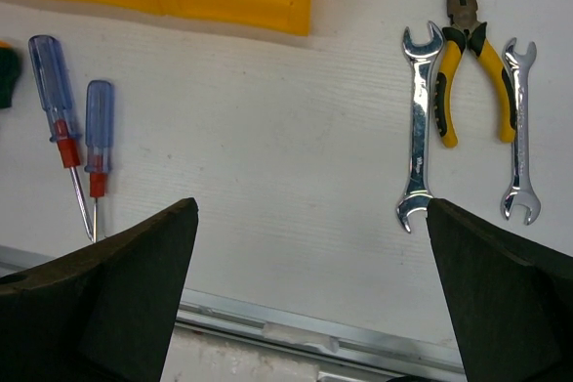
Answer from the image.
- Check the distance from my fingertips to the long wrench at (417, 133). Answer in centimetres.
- 19.1 cm
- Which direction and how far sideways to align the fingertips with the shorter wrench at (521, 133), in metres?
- 0.168 m right
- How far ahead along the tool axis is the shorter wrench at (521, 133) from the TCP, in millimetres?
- 130 mm
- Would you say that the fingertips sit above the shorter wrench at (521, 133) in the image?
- no
